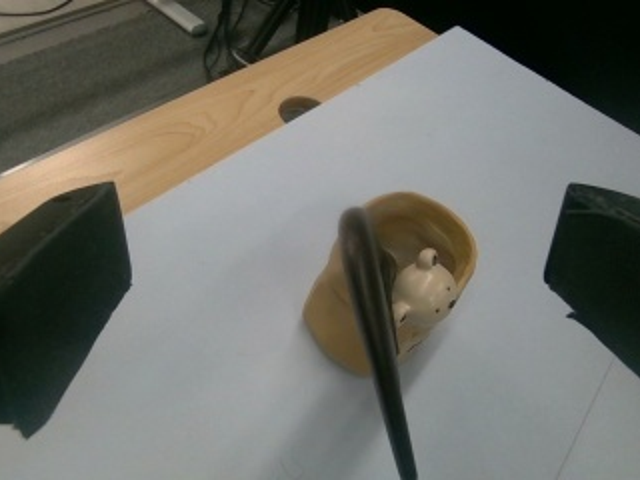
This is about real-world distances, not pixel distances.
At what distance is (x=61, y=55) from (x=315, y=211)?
4.240 ft

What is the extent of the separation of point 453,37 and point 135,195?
15.37 inches

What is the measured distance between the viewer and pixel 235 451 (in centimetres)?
22.3

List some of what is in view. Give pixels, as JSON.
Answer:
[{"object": "thin black curved rod", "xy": [377, 309]}]

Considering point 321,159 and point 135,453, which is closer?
point 135,453

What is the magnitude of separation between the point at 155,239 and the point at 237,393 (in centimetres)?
11.5

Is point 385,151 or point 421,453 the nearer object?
point 421,453

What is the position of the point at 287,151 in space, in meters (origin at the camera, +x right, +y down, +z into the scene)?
(-0.027, -0.072, 0.349)

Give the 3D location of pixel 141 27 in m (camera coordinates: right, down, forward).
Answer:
(-0.580, -0.690, 1.384)

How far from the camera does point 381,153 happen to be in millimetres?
369

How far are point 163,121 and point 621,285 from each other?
0.370 meters

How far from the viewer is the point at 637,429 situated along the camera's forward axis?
27.1 cm

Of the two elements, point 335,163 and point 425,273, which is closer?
point 425,273

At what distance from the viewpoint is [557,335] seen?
0.982ft

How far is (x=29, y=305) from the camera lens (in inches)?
2.34

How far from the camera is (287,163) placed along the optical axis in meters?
0.342

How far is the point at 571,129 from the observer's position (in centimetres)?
43.7

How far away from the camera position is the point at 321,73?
0.450 metres
